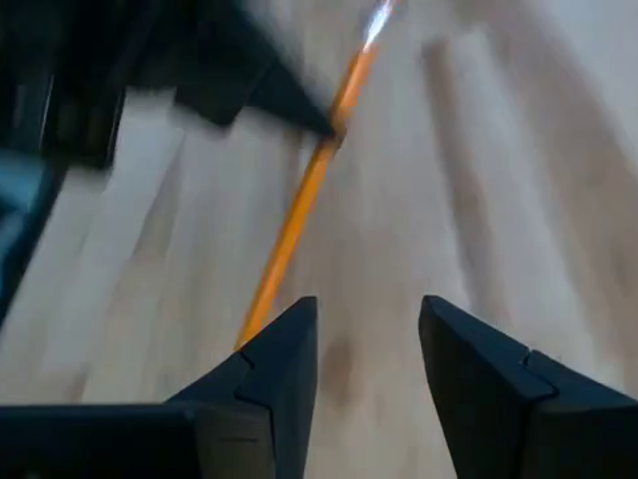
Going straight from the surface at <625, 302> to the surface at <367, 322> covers 11cm.
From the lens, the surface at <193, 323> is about 24cm away.
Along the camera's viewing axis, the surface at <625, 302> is 17cm out.
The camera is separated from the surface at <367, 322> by 21cm.
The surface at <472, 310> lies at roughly 19cm from the camera.
